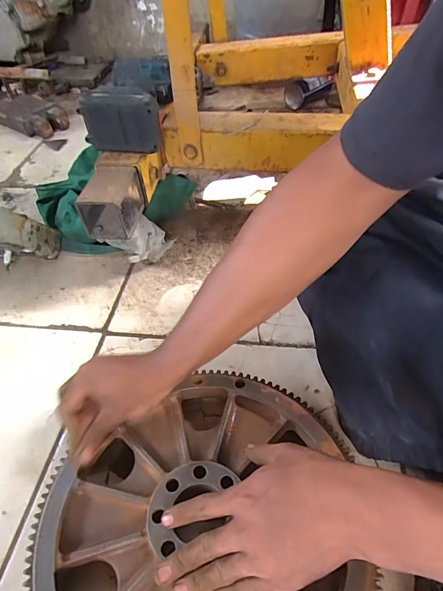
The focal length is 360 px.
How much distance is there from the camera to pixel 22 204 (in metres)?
0.80

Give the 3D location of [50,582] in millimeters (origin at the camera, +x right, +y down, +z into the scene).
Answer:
(-148, 249, 292)

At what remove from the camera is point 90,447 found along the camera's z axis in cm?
35.8

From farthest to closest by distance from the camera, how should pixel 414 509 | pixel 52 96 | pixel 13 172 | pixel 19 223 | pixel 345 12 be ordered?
pixel 52 96, pixel 13 172, pixel 345 12, pixel 19 223, pixel 414 509

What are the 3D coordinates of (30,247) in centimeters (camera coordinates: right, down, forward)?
(-31.0, -7.6, 59.9)

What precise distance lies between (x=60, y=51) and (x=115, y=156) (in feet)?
3.29

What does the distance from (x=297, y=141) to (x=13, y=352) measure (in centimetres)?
54.8

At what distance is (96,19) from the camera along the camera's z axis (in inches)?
49.80

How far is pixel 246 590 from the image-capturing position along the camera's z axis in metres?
0.26

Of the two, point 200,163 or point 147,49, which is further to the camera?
point 147,49

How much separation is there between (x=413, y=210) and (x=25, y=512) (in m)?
0.50

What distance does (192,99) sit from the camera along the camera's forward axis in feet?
1.95

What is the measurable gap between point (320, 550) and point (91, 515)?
8.98 inches

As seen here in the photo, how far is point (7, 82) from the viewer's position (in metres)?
1.19

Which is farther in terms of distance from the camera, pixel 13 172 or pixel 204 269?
pixel 13 172

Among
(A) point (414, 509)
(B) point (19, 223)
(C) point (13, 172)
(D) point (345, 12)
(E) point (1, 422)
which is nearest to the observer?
(A) point (414, 509)

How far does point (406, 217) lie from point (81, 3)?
1.33 metres

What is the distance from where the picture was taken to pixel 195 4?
123.0 centimetres

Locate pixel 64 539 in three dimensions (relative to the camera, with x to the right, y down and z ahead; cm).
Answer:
(-14.9, 23.2, 32.4)

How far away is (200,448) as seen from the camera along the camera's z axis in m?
0.38

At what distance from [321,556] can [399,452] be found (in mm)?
170

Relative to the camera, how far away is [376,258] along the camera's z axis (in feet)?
1.20

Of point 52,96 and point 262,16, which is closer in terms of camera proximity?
point 262,16
